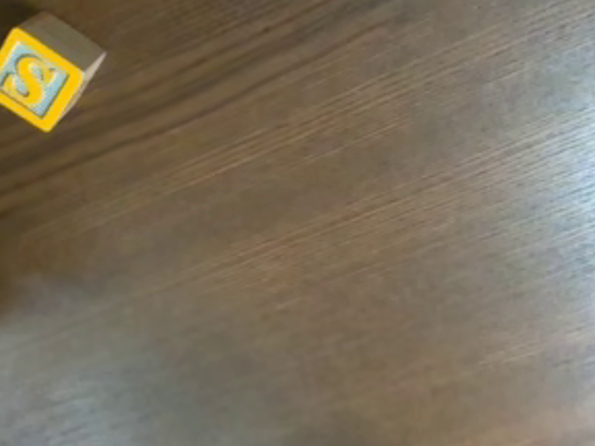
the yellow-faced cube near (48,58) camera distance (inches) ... 9.7
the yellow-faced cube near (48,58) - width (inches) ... 1.3
